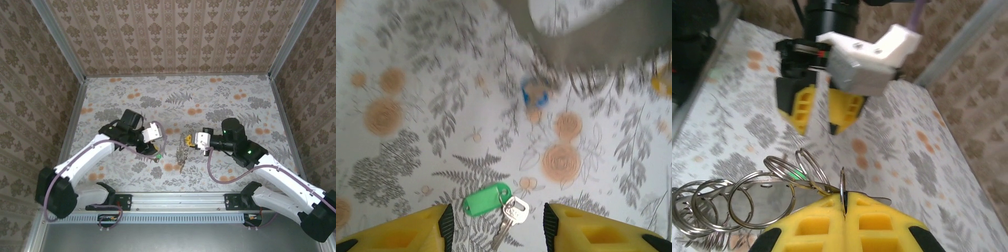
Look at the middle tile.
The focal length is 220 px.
Seen from the wrist camera, the green key at pixel 487,200 is offset from the fingertips by 9 mm left.
Along the tool axis, the green key at pixel 487,200 sits beyond the tool tip by 94 mm.
